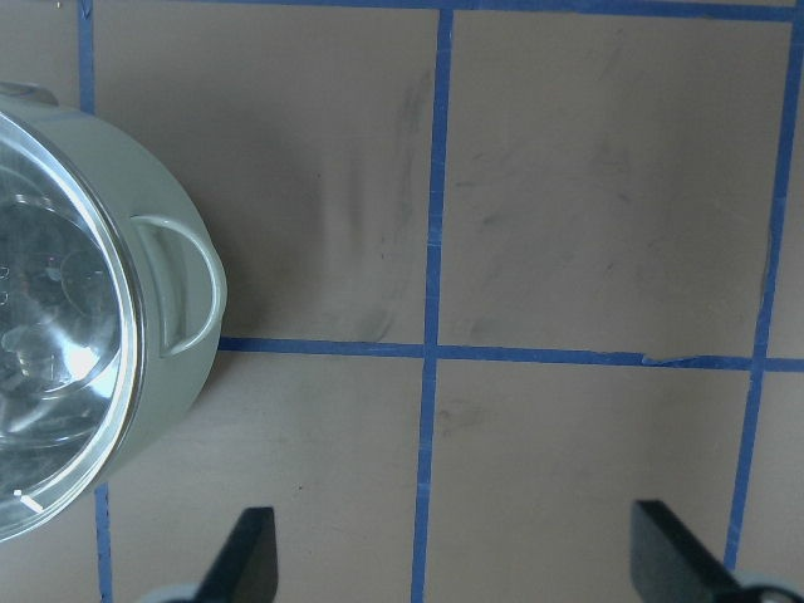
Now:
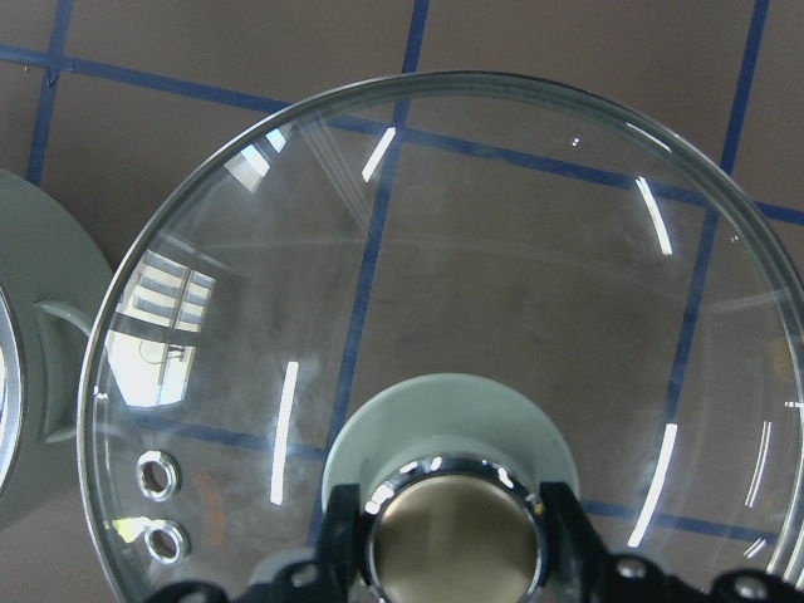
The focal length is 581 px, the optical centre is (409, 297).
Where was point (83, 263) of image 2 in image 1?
[162, 182]
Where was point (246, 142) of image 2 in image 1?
moved
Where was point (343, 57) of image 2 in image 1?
out of view
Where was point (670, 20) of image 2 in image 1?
out of view
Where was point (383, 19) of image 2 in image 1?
out of view
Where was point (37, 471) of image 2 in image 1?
[163, 386]
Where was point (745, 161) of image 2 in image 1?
out of view
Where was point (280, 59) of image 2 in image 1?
out of view
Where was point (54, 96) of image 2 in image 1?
[92, 27]
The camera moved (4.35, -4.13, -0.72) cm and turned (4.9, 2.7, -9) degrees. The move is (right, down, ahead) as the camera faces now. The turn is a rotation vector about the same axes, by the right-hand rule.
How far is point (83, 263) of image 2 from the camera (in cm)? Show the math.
In image 1: (162, 182)
Lens distortion: small
Corrected for the turn = (162, 182) rotated by (-4.9, -2.7, 9) degrees = (151, 192)
Parallax in y = 192 - 263 = -71 px
Pixels from centre = 192 - 297 = -105 px
Depth = (focal length · move down - pixels from centre · move ahead) / parallax = (581 · (-4.13) - (-105) · (-0.72)) / (-71) = (-2399.53 - 75.6) / (-71) = -2475.13 / (-71) = 34.9 cm
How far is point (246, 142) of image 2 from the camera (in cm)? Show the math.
In image 1: it moved, so can't triangulate
Estimated depth ≈ 18.7 cm
